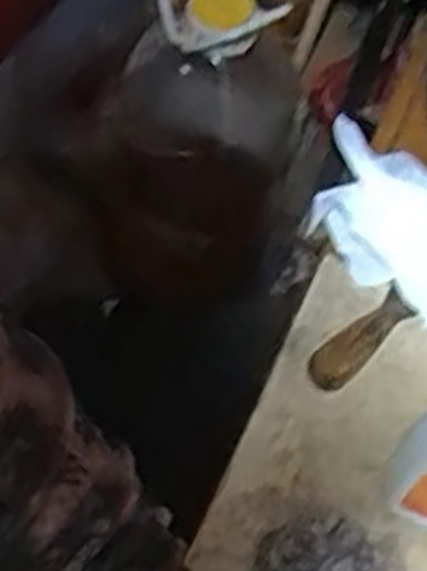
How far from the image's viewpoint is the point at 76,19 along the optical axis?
160.1 centimetres

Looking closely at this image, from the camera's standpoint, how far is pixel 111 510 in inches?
12.80

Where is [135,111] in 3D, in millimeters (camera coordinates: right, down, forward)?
(-123, -273, 1545)

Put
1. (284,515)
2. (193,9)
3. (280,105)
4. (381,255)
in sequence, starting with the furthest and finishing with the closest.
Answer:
(280,105) → (193,9) → (381,255) → (284,515)

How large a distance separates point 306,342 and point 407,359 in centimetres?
7.6

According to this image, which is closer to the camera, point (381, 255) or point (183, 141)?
point (381, 255)

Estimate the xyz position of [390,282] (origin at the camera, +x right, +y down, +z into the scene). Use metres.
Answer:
(0.133, -0.002, 0.747)

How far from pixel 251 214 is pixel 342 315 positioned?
833 mm

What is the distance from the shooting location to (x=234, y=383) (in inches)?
67.53

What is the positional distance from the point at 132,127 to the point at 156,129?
5.2 centimetres

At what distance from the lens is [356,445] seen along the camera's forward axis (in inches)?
27.08

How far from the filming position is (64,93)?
162.5cm

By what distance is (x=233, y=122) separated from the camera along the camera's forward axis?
1.414 metres

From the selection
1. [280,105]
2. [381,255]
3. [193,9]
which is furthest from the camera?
[280,105]

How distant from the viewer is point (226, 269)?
1616mm

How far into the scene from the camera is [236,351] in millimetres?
1686

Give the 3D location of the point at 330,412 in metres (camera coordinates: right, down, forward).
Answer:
(0.080, 0.086, 0.695)

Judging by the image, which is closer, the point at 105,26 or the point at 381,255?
the point at 381,255

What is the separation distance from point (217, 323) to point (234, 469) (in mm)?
1012

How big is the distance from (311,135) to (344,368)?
3.605ft

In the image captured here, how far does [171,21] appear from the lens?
122.9 centimetres

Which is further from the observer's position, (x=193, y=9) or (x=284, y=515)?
(x=193, y=9)

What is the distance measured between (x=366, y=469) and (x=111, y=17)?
108.1 cm
